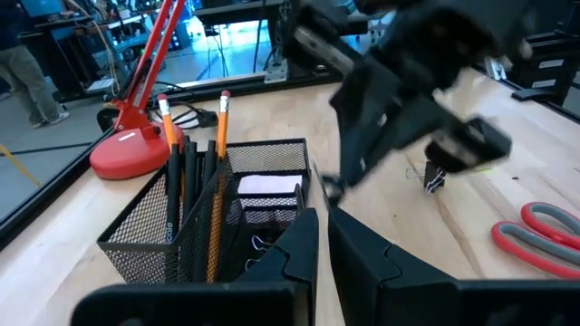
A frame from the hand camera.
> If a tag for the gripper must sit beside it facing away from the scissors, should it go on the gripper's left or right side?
Left.
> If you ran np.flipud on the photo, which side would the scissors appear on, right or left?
Right.
